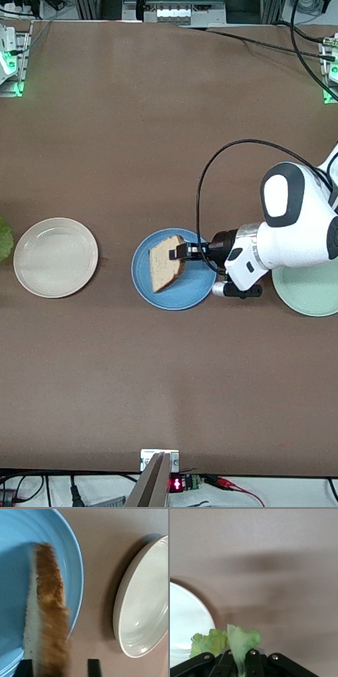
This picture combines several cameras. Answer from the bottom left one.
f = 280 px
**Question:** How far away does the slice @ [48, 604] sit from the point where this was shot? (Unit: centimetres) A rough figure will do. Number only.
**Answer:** 16

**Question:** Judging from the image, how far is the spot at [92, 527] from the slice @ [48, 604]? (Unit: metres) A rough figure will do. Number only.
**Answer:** 0.17

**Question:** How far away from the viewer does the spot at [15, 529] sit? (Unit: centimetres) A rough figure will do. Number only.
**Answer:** 22

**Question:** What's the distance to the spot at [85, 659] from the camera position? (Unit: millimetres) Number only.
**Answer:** 387

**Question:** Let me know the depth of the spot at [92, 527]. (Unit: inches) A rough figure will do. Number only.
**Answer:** 12

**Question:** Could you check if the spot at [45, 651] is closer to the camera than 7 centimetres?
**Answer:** No

